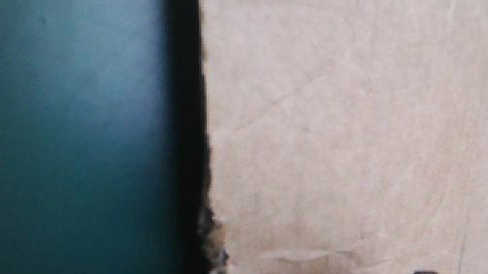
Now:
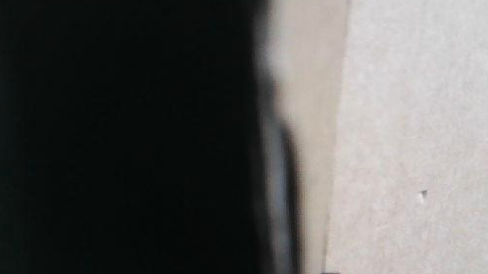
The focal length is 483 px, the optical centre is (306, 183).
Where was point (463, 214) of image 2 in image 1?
out of view
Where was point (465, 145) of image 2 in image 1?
out of view
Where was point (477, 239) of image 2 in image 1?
out of view
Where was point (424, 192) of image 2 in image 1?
out of view
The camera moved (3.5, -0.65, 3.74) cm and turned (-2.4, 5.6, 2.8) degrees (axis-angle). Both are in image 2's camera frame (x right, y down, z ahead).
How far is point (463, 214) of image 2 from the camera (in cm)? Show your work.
Match in image 1: out of view, so can't triangulate
Depth by eye ≈ 19.2 cm
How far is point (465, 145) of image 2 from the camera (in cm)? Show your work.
Match in image 1: out of view, so can't triangulate
Depth by eye ≈ 17.6 cm
